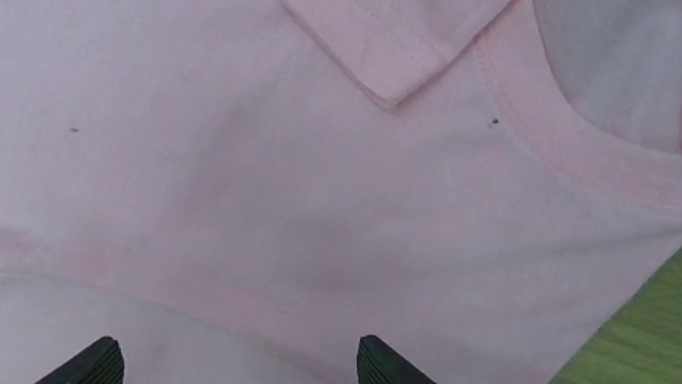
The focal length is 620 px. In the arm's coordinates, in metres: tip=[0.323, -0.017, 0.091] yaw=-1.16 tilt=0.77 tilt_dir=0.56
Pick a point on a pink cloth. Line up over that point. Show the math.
Pink cloth: at (146, 125)
Spot straight below the gripper: (275, 300)
Error right in the picture: about -0.044 m
Error up in the picture: about 0.062 m
Picture right, in the arm's axes = (cos(yaw), sin(yaw)) = (cos(-1.16), sin(-1.16)) = (0.399, -0.917)
Picture up, in the arm's axes = (-sin(yaw), cos(yaw)) = (0.917, 0.399)
Move = error right * picture right + error up * picture up = -0.044 * (0.399, -0.917) + 0.062 * (0.917, 0.399) = (0.039, 0.065) m
Target = tip + move = (0.323, -0.017) + (0.039, 0.065) = (0.362, 0.048) m
Distance to move = sqrt(0.039^2 + 0.065^2) = 0.076 m
Lined up before moving (within 0.02 m)? 0.076 >= 0.02, so no
